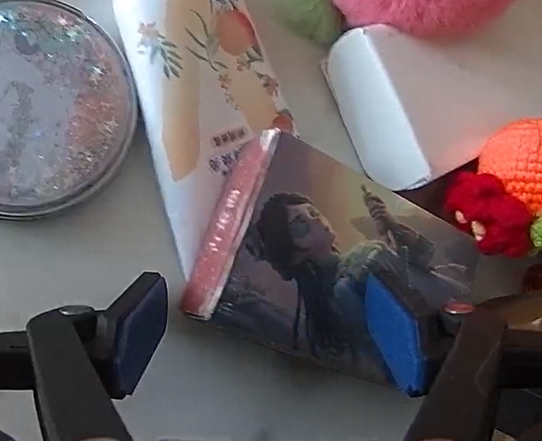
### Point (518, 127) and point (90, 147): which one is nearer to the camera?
Point (90, 147) is closer to the camera.

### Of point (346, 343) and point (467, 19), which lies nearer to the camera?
Point (346, 343).

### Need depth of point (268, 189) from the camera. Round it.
I'd say 6 inches.

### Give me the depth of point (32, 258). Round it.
Around 6 inches.

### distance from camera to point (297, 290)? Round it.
6 inches or so.

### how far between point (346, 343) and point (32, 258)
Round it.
Somewhere around 4 inches.

